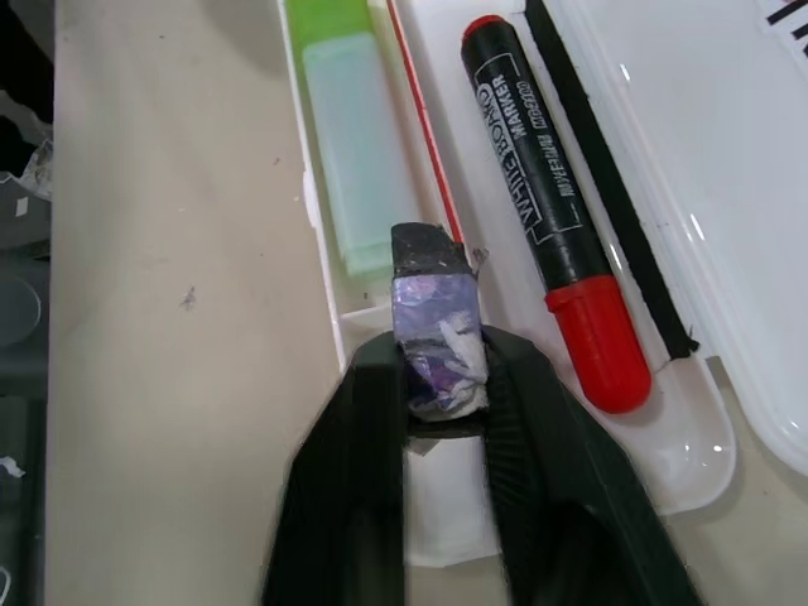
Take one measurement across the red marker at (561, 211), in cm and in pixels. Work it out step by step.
True size ≈ 1.9 cm
Edges: (523, 227), (585, 202)
Size in the image = √((585 - 523)² + (227 - 202)²) = 67 px
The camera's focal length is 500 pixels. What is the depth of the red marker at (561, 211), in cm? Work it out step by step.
Distance = focal length × true size / size in the image = 500 × 1.9 / 67 = 14.2 cm
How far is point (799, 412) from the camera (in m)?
0.124
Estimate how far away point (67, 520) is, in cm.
14.3
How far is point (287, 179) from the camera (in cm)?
17.3
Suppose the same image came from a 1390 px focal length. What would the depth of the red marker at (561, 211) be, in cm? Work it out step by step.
Distance = focal length × true size / size in the image = 1390 × 1.9 / 67 = 39.4 cm
